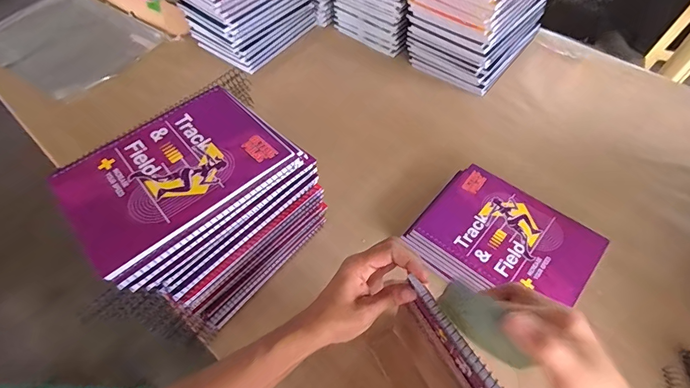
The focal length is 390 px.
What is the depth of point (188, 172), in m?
0.397
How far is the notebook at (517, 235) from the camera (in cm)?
51.8
